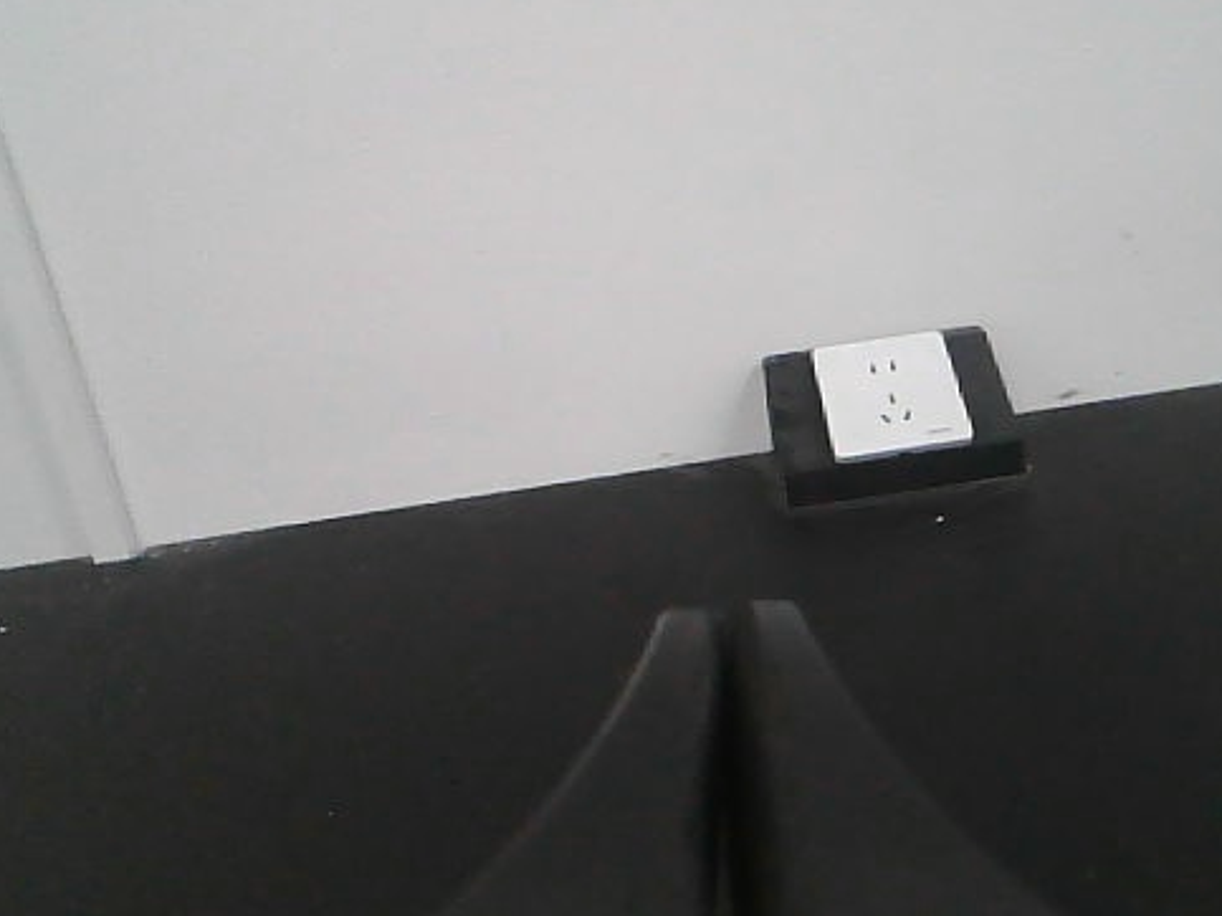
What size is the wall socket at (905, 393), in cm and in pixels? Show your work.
Actual span ≈ 8.4 cm
Edge pixels: (824, 407), (956, 385)
Span in pixels = √((956 - 824)² + (407 - 385)²) = 134 px
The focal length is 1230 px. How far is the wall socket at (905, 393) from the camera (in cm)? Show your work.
Distance = focal length × actual span / span in pixels = 1230 × 8.4 / 134 = 77.1 cm
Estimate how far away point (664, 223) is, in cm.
76.8
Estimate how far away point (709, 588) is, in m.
0.667
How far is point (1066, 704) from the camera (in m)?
0.537
